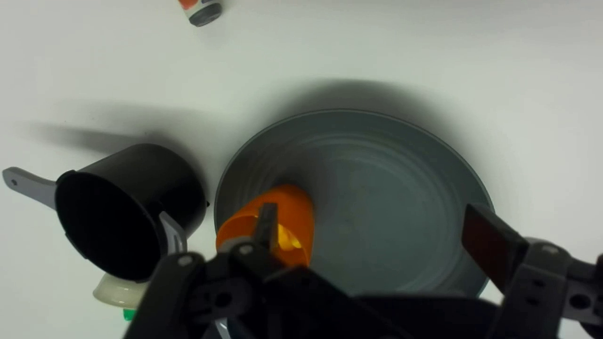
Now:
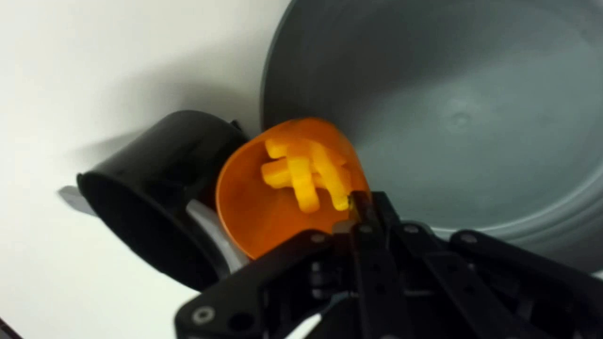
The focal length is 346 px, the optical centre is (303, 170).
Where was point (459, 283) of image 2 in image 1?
on the gripper
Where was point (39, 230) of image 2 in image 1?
out of view
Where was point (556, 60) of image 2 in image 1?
[374, 200]
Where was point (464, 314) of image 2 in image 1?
on the gripper
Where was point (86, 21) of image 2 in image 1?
[79, 55]
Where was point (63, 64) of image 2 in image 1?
[47, 72]
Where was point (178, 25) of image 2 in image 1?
[150, 87]
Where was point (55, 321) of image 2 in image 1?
out of view
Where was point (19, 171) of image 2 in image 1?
out of view
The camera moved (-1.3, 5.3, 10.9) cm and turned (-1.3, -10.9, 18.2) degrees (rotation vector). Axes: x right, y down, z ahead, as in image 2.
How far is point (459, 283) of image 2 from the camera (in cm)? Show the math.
Match in image 1: it moves with the camera, so can't triangulate
Depth ~ 9.1 cm
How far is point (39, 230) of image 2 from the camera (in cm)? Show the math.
Match in image 1: out of view, so can't triangulate
Depth ~ 41.4 cm
